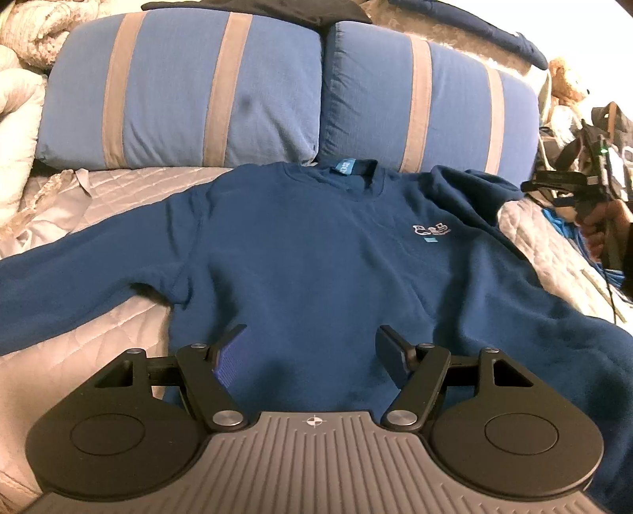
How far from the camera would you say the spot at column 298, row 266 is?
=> ~11.5 inches
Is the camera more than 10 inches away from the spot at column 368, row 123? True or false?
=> True
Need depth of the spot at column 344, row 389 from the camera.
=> ~7.2 inches
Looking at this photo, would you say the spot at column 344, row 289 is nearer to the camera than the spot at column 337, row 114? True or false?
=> True
